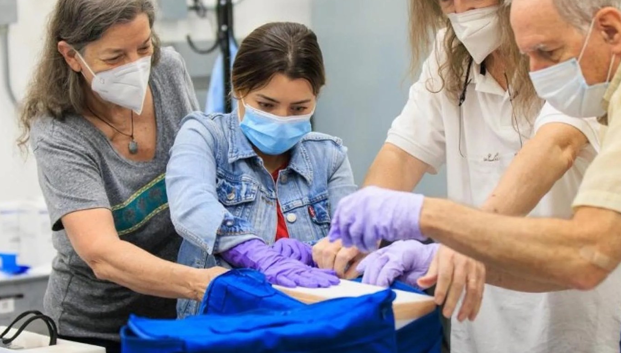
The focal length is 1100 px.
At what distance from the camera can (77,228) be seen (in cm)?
173

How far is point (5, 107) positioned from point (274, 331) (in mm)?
2703

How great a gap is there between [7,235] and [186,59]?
96 cm

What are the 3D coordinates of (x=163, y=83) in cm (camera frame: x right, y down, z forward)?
(-26, -17, 196)

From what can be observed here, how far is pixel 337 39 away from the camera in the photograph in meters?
3.68

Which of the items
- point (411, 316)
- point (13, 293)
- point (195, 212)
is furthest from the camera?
point (13, 293)

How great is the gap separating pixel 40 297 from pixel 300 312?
6.57ft

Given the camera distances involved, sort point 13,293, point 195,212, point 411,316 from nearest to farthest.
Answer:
point 411,316
point 195,212
point 13,293

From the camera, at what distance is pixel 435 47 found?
188 cm

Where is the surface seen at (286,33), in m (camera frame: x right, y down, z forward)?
(-0.04, -0.23, 1.75)

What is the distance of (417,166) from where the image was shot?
6.23ft

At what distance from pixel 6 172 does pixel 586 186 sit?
279 centimetres

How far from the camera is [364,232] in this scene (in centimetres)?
133

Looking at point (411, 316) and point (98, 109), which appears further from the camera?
point (98, 109)

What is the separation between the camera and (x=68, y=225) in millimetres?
1748

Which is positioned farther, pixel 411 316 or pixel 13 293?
pixel 13 293

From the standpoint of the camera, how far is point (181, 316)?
1.77 metres

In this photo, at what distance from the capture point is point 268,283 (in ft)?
4.91

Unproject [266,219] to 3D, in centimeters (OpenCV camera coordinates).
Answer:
(-7, 7, 176)

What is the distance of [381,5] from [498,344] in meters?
1.92

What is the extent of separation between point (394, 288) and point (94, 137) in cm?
60

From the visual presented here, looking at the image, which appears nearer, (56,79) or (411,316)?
(411,316)

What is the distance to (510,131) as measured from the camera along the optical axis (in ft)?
5.75
